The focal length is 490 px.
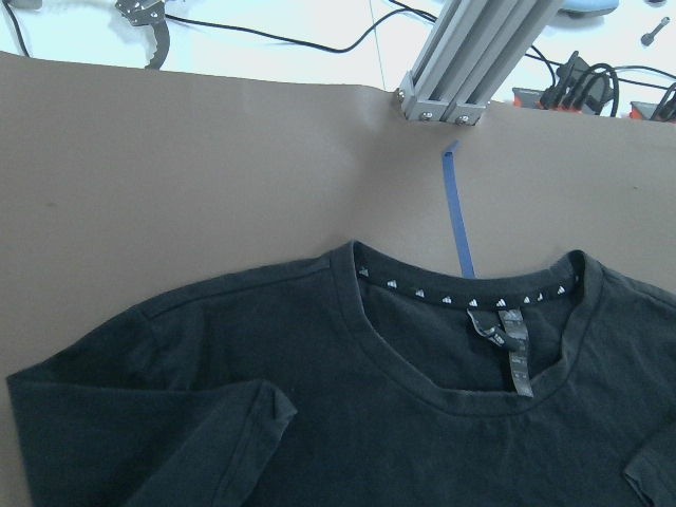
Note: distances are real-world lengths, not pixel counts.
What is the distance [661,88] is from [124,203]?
70.2 cm

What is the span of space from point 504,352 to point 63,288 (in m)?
0.282

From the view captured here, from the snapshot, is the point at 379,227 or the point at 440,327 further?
the point at 379,227

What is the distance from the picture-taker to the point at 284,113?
0.375 meters

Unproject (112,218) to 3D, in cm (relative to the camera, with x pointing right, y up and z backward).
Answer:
(-14.3, 2.4, -31.0)

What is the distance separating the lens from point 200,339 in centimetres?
28.7

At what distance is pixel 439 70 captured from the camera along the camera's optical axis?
35.4cm

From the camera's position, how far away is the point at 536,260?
1.245ft

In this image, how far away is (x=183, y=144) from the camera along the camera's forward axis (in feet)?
1.126

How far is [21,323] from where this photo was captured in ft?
0.901

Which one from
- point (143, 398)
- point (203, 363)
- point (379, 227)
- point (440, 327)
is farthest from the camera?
point (379, 227)

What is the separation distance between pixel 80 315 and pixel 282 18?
1.376ft

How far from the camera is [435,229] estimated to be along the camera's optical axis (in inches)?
14.48

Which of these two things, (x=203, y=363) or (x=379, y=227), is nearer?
(x=203, y=363)

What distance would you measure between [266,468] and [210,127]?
0.232 m

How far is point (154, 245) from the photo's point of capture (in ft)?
1.018

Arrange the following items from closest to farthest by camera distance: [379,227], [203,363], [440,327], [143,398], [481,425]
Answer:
[143,398], [203,363], [481,425], [440,327], [379,227]

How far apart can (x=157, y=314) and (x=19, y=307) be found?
0.250 feet

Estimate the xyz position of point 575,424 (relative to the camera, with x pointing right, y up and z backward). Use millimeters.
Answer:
(158, -112, -327)

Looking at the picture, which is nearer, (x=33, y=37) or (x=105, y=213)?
(x=105, y=213)

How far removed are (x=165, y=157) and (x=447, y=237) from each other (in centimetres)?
20.9

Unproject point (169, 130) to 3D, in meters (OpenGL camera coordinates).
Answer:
(-0.118, 0.088, -0.345)

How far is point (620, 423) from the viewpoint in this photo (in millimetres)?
336
